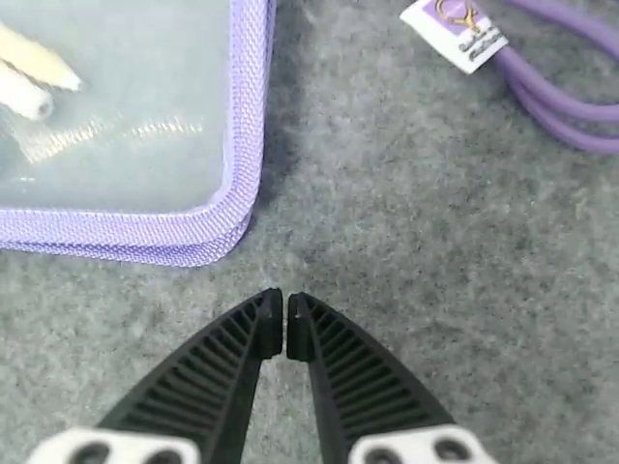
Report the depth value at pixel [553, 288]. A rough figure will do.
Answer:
Depth: 13 centimeters.
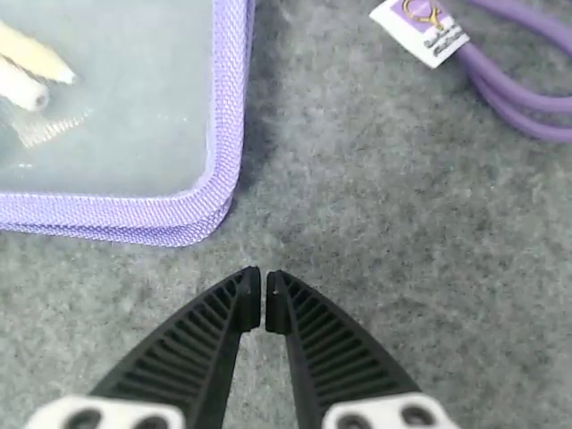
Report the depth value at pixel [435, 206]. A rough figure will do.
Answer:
Depth: 14 centimeters.
